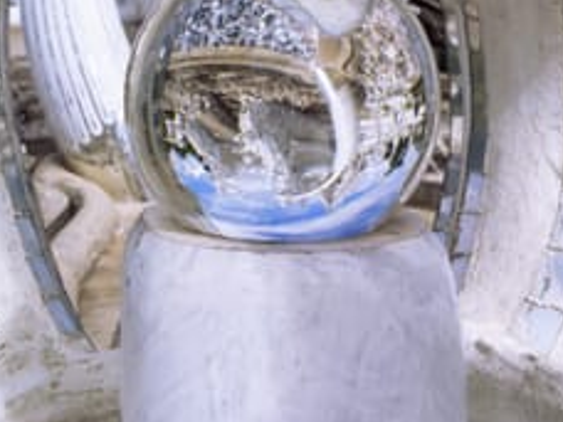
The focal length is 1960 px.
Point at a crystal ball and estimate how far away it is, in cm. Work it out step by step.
Position in the image: (280, 99)
Edge pixels: (129, 127), (435, 72)
Size in pixels = √((435 − 129)² + (127 − 72)²) = 311 px
Real size ≈ 7.9 cm
Depth = focal length × real size ÷ size in pixels = 1960 × 7.9 ÷ 311 = 49.8 cm
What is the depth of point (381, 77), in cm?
49.7
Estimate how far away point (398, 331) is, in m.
0.501
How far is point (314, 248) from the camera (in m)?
0.503
